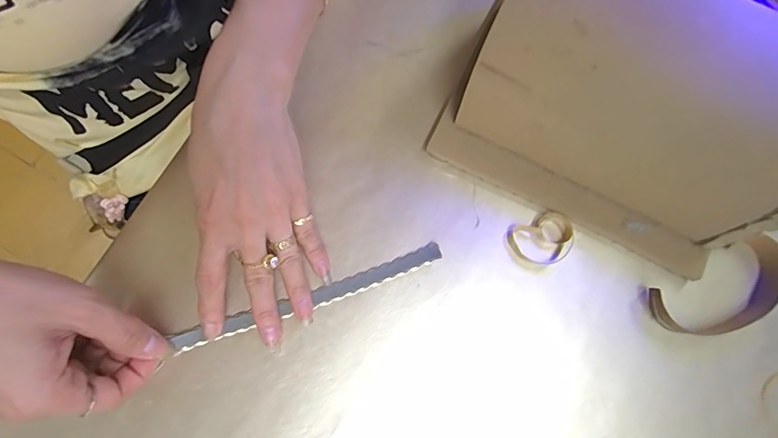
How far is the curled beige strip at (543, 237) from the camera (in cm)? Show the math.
Edge pixels: (504, 239), (573, 239)
True size ≈ 4.9 cm
Size in pixels = 573 − 504 = 69 px
Focal length ≈ 410 px
Distance from the camera = focal length × true size ÷ size in pixels = 410 × 4.9 ÷ 69 = 29.1 cm
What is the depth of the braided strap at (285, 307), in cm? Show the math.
Edge pixels: (171, 347), (441, 251)
True size ≈ 19.4 cm
Size in pixels = √((441 − 171)² + (347 − 251)²) = 287 px
Distance from the camera = focal length × true size ÷ size in pixels = 410 × 19.4 ÷ 287 = 27.7 cm
